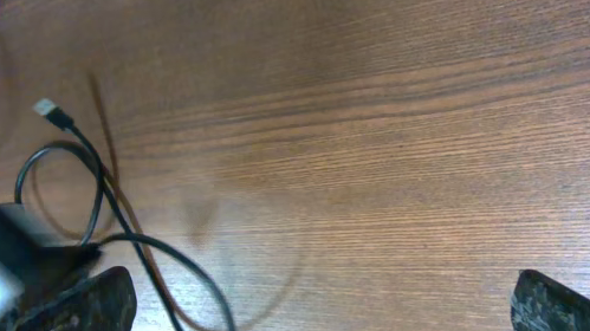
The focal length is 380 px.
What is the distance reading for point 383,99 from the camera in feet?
0.817

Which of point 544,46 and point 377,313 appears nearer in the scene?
point 544,46

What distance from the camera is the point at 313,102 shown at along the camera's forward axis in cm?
27.2

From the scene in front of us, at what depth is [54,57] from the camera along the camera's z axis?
0.397 m

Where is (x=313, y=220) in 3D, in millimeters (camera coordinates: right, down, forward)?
(14, 40, 282)

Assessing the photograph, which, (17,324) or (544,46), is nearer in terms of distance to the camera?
(17,324)

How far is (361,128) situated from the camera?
10.18 inches

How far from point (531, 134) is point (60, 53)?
0.420 m

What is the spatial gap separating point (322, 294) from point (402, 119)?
0.140 metres

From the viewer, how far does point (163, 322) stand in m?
0.363

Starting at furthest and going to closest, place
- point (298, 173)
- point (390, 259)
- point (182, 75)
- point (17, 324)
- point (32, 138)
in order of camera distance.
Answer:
point (32, 138) > point (182, 75) > point (298, 173) > point (390, 259) > point (17, 324)

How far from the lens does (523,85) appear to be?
0.211 meters

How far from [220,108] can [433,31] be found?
169 mm

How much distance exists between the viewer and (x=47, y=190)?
0.423 metres

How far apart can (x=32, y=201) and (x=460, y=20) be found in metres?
0.457

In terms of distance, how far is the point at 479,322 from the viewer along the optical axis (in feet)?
0.773

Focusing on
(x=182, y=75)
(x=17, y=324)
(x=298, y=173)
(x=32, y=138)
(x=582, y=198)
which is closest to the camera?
(x=17, y=324)

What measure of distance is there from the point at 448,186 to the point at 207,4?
0.751 ft

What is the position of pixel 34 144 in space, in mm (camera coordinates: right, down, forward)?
(-274, -22, 425)

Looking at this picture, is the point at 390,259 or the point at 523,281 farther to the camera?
the point at 390,259

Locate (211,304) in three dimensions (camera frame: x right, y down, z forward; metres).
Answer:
(-0.070, 0.118, 0.335)

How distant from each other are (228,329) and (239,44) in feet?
0.763

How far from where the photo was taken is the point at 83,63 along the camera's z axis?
0.379 m
